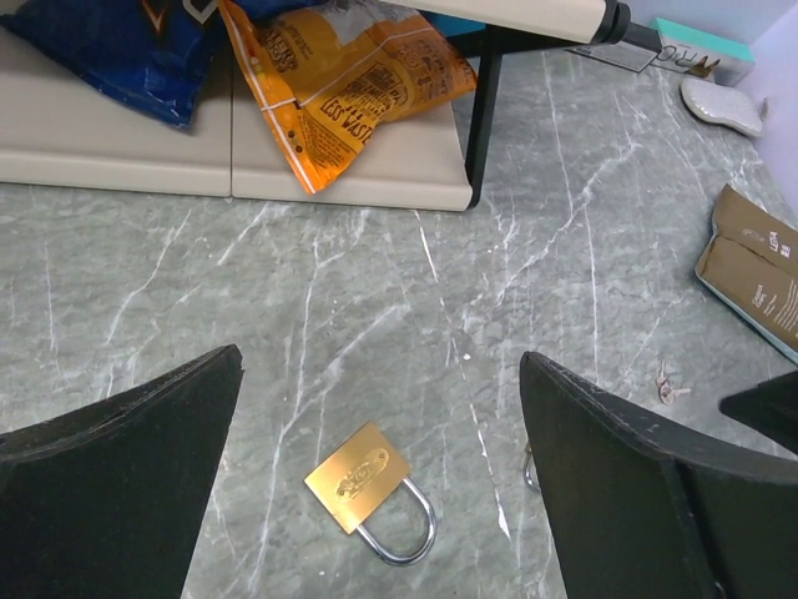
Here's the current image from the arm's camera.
The smaller brass padlock at (355, 479) is roughly 62 mm across.
Lengthwise, the smaller brass padlock at (355, 479) comes in at around 103 mm.
